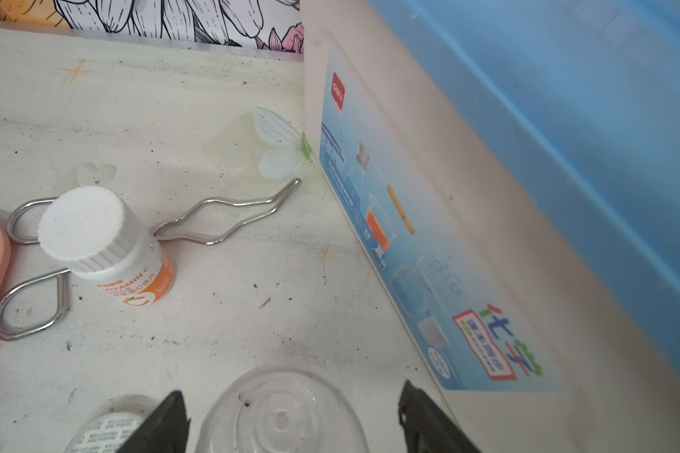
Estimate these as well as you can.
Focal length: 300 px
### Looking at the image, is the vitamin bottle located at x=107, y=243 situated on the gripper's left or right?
left

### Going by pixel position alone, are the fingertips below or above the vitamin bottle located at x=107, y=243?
below

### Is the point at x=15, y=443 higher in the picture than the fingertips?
no

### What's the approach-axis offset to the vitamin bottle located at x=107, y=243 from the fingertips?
~70 mm

